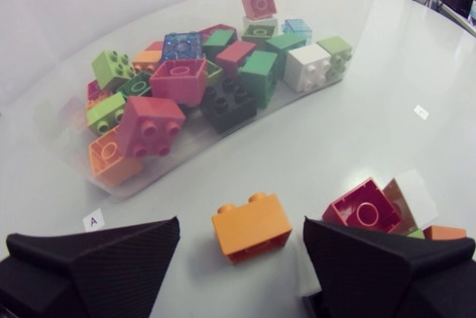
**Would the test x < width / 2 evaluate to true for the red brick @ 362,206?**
no

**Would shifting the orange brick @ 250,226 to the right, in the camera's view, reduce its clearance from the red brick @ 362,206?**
yes

